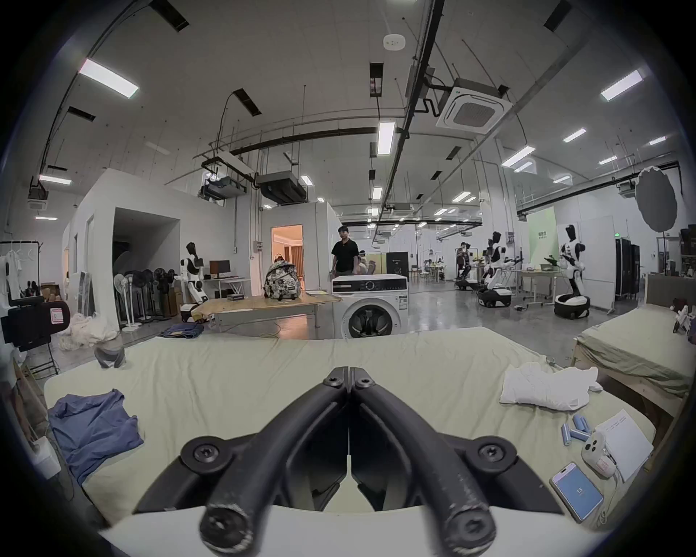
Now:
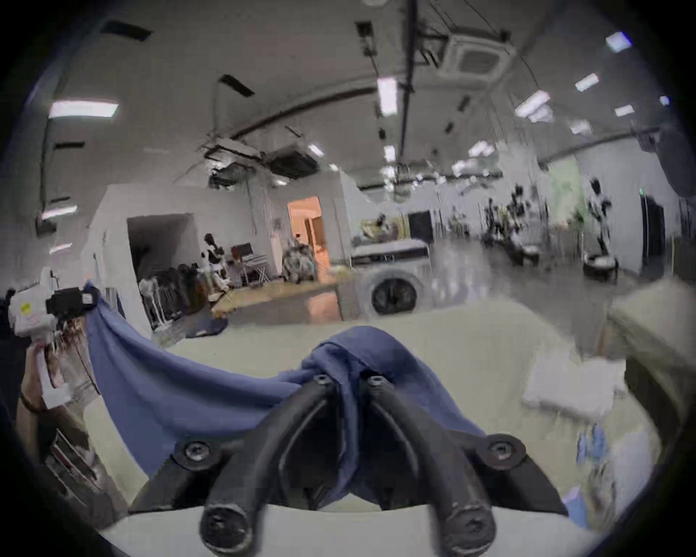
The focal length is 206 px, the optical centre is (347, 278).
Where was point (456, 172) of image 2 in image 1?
[437, 217]
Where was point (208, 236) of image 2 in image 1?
[190, 245]
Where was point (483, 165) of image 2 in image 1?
[463, 212]
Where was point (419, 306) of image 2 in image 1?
[395, 333]
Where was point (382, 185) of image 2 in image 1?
[364, 223]
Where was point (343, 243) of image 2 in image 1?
[320, 273]
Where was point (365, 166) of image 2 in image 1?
[351, 203]
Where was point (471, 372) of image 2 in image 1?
[449, 382]
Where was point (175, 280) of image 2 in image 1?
[150, 283]
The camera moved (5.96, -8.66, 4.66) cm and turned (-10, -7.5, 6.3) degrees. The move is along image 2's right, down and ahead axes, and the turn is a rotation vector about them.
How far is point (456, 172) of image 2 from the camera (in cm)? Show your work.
Same point in image 1: (437, 217)
Lens distortion: too large to triangulate
Depth by eye: about 643.0 cm
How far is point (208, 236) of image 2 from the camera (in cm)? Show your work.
Same point in image 1: (190, 245)
Lens distortion: too large to triangulate
Depth by eye: about 342.5 cm
